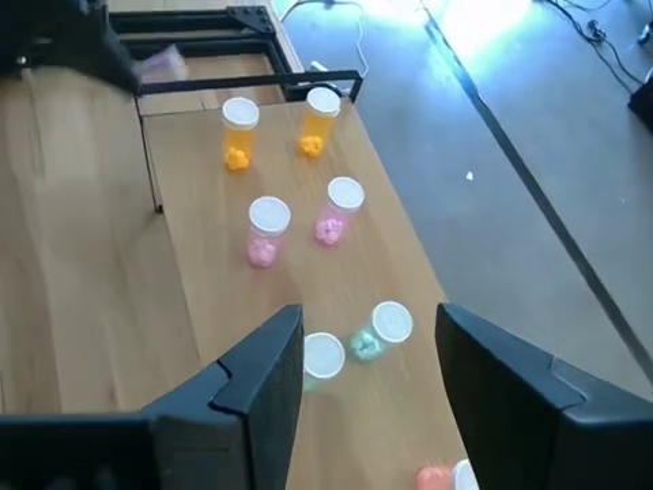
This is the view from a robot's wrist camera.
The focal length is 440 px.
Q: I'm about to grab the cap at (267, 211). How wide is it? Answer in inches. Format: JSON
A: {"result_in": 1.0}
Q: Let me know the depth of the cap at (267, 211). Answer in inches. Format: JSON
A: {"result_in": 11.2}
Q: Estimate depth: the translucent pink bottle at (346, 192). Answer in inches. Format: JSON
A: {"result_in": 12.2}
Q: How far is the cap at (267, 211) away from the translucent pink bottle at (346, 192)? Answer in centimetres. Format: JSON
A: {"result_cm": 5.9}
